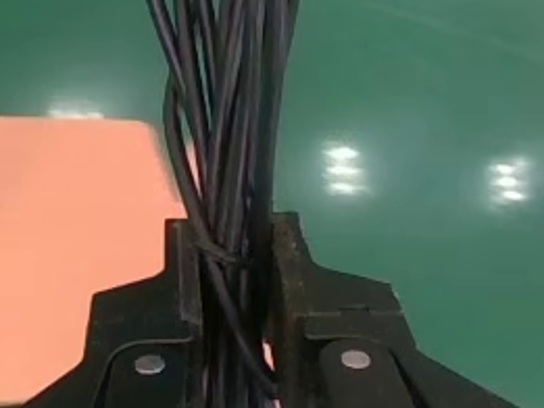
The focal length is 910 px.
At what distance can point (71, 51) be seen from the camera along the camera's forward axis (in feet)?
1.931

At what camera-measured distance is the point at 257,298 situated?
15.1 cm

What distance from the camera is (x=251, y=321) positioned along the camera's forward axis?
0.493 feet

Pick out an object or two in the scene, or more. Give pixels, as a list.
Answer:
- looped mouse cord (230, 42)

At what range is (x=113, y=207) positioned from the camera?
1.668 feet

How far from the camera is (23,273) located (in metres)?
0.455

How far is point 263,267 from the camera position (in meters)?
0.150

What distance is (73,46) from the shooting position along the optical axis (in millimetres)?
590

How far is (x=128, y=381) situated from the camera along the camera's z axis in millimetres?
109

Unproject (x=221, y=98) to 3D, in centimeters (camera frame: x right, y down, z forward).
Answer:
(-0.8, -1.7, 14.5)
